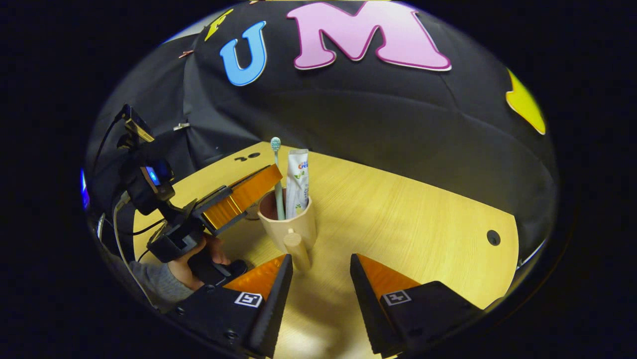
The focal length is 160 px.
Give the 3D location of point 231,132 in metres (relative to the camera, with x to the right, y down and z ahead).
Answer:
(-0.478, -0.316, 0.736)

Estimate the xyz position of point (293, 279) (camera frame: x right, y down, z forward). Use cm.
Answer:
(-3.8, 16.0, 19.4)

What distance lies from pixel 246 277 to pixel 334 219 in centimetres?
22.6

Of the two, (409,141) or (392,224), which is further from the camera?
(409,141)

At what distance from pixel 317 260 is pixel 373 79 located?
1.321 feet

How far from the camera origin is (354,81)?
28.1 cm

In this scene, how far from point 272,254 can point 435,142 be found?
41.6cm

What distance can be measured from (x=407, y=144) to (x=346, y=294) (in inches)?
14.43

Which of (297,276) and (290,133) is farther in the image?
(290,133)

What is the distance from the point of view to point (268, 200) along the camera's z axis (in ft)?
0.789

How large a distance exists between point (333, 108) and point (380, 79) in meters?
0.158

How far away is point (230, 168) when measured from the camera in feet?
1.835

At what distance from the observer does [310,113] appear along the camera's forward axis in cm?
43.3

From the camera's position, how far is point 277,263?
0.123 meters

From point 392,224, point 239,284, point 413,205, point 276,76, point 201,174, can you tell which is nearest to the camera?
point 239,284

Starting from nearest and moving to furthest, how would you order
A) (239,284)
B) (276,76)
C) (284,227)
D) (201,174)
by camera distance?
(239,284) → (284,227) → (276,76) → (201,174)

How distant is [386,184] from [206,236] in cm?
40.2

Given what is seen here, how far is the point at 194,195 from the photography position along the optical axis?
1.348 feet

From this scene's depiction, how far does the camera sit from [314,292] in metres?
0.175

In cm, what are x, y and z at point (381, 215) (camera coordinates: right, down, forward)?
(12.5, 7.2, 29.7)

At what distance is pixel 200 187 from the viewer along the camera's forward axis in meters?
0.450

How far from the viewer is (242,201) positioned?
0.157 metres

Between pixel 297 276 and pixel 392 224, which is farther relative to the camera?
pixel 392 224
